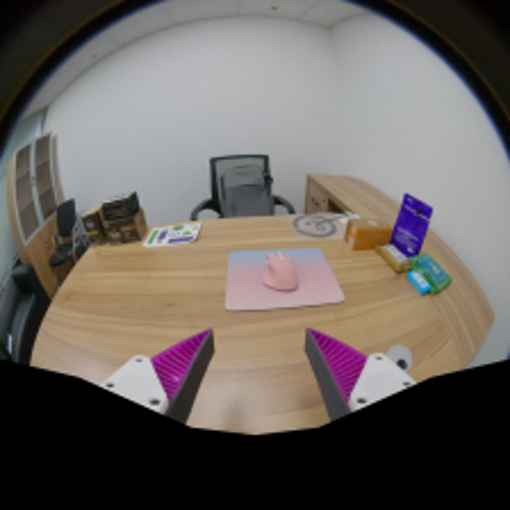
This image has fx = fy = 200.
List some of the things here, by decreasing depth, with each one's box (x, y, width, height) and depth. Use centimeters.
wooden cabinet: [305, 178, 43, 36], 125.7 cm
black office chair: [191, 155, 105, 66], 122.8 cm
white printed paper: [143, 223, 57, 25], 66.1 cm
brown cardboard box: [102, 207, 46, 39], 59.0 cm
brown cardboard box: [82, 205, 25, 41], 55.7 cm
orange box: [346, 219, 48, 31], 52.2 cm
blue small packet: [389, 194, 44, 63], 48.4 cm
pink blue mouse pad: [225, 248, 119, 62], 43.5 cm
pink computer mouse: [262, 253, 36, 38], 43.3 cm
blue small packet: [408, 271, 22, 25], 39.1 cm

